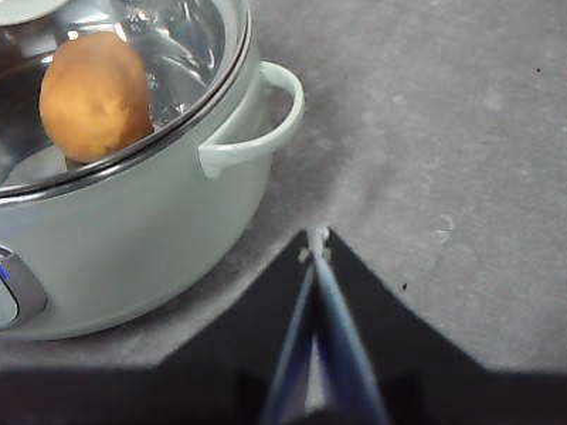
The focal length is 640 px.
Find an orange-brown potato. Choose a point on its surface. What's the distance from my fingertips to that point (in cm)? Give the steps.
Where the fingertips would meet: at (315, 246), depth ≈ 13.4 cm
Orange-brown potato: at (95, 95), depth ≈ 36.6 cm
Ahead = object depth − fingertip depth = 36.6 − 13.4 = 23.2 cm
Right of the fingertips ≈ -12.6 cm
Down from the fingertips ≈ -4.2 cm
Straight-line distance = √(ahead² + right² + down²) = √(23.2² + (-12.6)² + (-4.2)²) = 26.7 cm
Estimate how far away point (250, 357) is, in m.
0.08
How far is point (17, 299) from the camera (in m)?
0.30
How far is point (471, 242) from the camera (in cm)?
41.3
